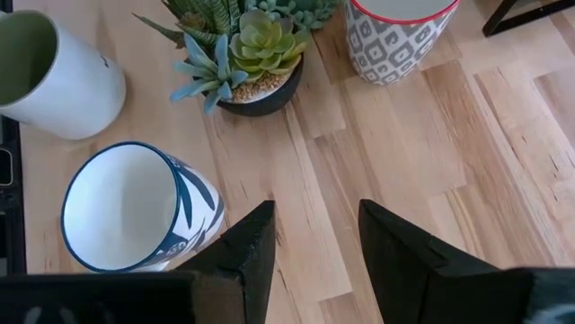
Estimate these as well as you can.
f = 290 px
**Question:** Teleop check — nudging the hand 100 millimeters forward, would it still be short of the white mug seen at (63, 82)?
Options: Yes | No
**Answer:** Yes

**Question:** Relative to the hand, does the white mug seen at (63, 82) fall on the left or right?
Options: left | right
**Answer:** left

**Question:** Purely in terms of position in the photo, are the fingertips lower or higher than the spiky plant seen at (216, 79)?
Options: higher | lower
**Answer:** lower

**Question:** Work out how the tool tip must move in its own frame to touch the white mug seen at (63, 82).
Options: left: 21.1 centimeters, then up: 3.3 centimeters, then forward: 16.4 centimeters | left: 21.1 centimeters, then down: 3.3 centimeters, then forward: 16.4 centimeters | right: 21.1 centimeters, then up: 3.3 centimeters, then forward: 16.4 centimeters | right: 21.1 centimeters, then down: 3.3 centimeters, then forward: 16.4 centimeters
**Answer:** left: 21.1 centimeters, then up: 3.3 centimeters, then forward: 16.4 centimeters

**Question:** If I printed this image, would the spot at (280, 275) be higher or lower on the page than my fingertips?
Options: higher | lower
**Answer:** lower

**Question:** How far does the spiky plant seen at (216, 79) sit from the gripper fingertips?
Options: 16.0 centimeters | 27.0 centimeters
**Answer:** 16.0 centimeters

